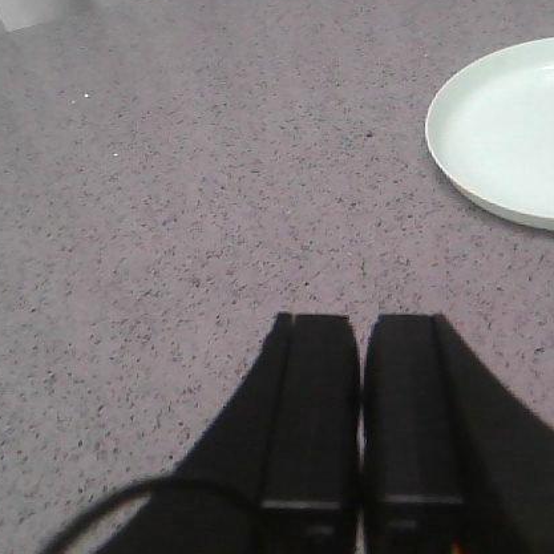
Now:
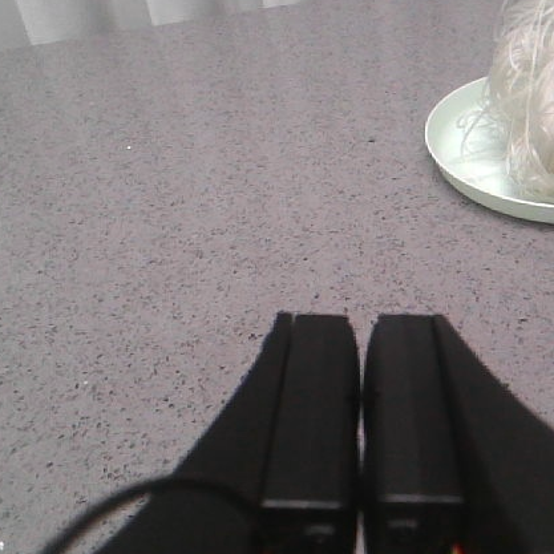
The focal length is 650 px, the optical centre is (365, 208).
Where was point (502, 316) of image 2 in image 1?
[517, 346]
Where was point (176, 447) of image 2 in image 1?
hidden
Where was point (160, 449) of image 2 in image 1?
hidden
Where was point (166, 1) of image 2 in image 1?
out of view
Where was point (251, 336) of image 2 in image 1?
hidden
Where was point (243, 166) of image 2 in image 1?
[236, 172]
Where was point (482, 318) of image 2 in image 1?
[496, 349]
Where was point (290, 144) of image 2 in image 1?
[283, 142]
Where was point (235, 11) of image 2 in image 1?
out of view
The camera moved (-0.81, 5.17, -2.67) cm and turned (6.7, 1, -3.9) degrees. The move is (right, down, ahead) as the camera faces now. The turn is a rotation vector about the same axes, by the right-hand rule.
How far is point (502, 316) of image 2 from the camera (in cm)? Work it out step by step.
Same point in image 1: (517, 346)
Lens distortion: small
With the camera's turn undone = (517, 346) rotated by (-6.7, -1, 3.9) degrees = (497, 437)
Shift in y = 437 − 316 = 121 px
Pixels from centre = 437 − 208 = 229 px
Depth = (focal length × move down − pixels from centre × move ahead) / shift = (650 × 5.17 − 229 × (-2.67)) / 121 = (3360.5 − (-611.43)) / 121 = 3971.93 / 121 = 32.8 cm
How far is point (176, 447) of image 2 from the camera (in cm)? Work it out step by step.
Same point in image 1: hidden, so can't triangulate
Depth ≈ 28.7 cm
